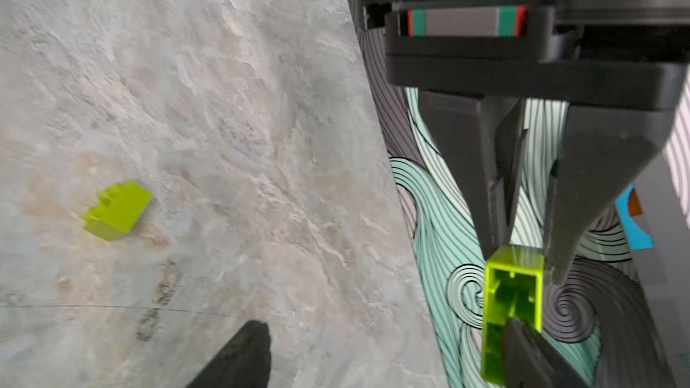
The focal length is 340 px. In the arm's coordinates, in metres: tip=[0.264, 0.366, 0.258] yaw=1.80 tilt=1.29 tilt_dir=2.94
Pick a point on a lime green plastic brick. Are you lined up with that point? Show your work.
Lime green plastic brick: pixel (515, 265)
Where the gripper would land, going straight down: (53, 363)
Error right in the picture ≈ 0.021 m
Error up in the picture ≈ 0.018 m
Picture right, in the arm's axes = (cos(yaw), sin(yaw)) = (cos(1.80), sin(1.80)) = (-0.227, 0.974)
Picture up, in the arm's axes = (-sin(yaw), cos(yaw)) = (-0.974, -0.227)
Move = error right × picture right + error up × picture up = 0.021 × (-0.227, 0.974) + 0.018 × (-0.974, -0.227) = (-0.022, 0.016) m
Goal = tip + move = (0.264, 0.366) + (-0.022, 0.016) = (0.242, 0.382) m
Length of the move = √((-0.022)² + 0.016²) = 0.027 m
Lined up (within 0.02 m)? 0.027 ≥ 0.02, so no
